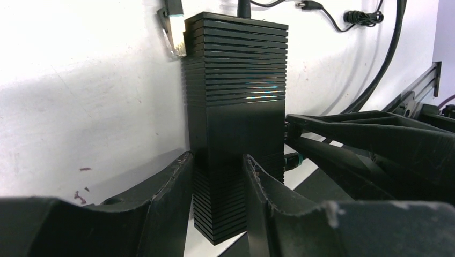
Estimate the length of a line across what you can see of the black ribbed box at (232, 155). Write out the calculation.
Actual size ≈ 14.2 cm
Endpoints: (230, 237), (236, 17)
Size in the image = √((236 - 230)² + (237 - 17)²) = 220 px
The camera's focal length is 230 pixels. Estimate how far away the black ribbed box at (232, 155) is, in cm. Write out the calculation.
Distance from the camera = focal length · actual size / size in the image = 230 · 14.2 / 220 = 14.8 cm
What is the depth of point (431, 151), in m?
0.11
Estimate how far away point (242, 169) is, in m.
0.15
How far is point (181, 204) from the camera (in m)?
0.11
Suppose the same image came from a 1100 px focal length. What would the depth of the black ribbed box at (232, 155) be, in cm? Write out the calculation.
Distance from the camera = focal length · actual size / size in the image = 1100 · 14.2 / 220 = 71.0 cm
